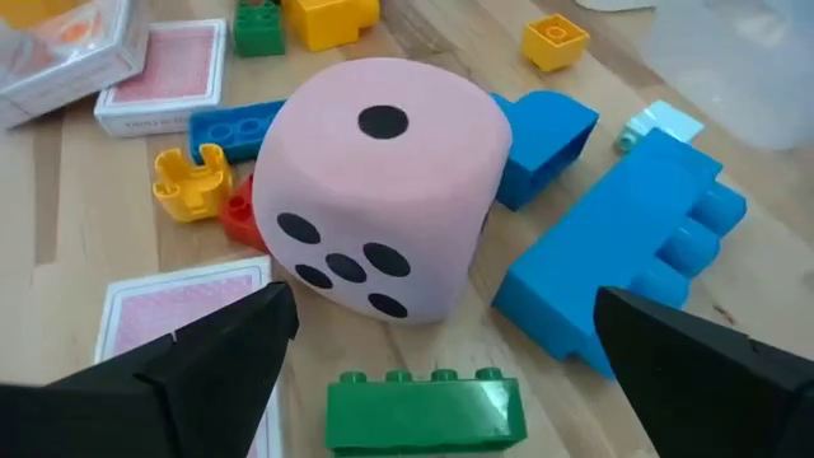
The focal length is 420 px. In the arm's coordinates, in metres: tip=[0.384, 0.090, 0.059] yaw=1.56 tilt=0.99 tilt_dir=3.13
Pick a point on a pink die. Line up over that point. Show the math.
Pink die: at (375, 202)
Where the gripper would land: (435, 362)
Offset right in the image ~ -0.020 m
Offset up in the image ~ 0.030 m
Image right, in the arm's axes = (cos(yaw), sin(yaw)) = (cos(1.56), sin(1.56)) = (0.011, 1.000)
Image up, in the arm's axes = (-sin(yaw), cos(yaw)) = (-1.000, 0.011)
Move = offset right * image right + offset up * image up = -0.020 * (0.011, 1.000) + 0.030 * (-1.000, 0.011) = (-0.030, -0.020) m
Goal = tip + move = (0.384, 0.090) + (-0.030, -0.020) = (0.354, 0.070) m
Distance to move = sqrt((-0.030)**2 + (-0.020)**2) = 0.036 m
Lined up before moving (within 0.02 m)? 0.036 >= 0.02, so no
